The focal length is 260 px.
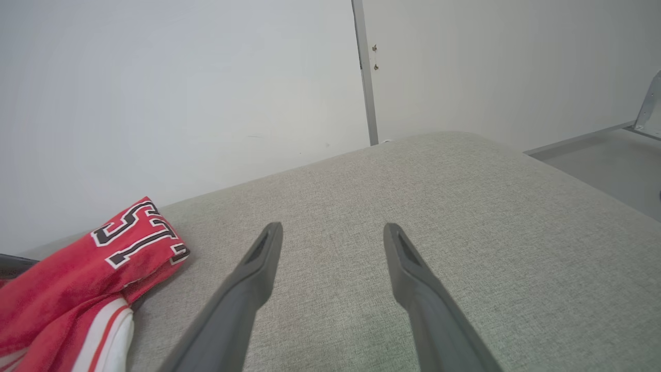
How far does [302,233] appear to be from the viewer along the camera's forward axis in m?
0.251

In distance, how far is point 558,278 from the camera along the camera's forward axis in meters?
0.168

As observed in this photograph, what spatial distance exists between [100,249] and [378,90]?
55.4cm

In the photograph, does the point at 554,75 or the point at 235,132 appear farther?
the point at 554,75

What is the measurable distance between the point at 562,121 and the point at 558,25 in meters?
0.277

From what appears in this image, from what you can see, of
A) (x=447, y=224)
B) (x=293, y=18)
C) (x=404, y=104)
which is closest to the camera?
(x=447, y=224)

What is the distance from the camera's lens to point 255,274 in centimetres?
8.1

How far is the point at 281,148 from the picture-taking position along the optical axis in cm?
55.4

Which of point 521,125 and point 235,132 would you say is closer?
point 235,132

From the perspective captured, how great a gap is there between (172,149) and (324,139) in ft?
1.018

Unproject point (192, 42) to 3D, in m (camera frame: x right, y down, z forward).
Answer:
(-0.235, -0.250, 0.436)

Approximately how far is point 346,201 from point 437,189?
0.099 metres

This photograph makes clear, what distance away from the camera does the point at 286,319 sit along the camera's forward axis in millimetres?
183

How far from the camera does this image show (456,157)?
332 mm

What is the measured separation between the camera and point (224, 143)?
1.719ft

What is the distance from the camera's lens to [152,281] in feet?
0.699

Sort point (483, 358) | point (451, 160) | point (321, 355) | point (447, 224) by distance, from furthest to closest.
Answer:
point (451, 160), point (447, 224), point (321, 355), point (483, 358)

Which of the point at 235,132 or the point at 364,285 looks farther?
the point at 235,132

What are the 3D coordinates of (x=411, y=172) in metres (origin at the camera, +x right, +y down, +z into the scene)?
(0.102, -0.017, 0.316)

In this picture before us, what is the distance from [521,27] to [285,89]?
1.905 feet

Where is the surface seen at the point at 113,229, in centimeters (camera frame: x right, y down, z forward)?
(-18.1, 3.6, 21.1)

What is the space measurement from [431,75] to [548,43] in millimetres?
334

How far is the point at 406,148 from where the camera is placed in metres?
0.389
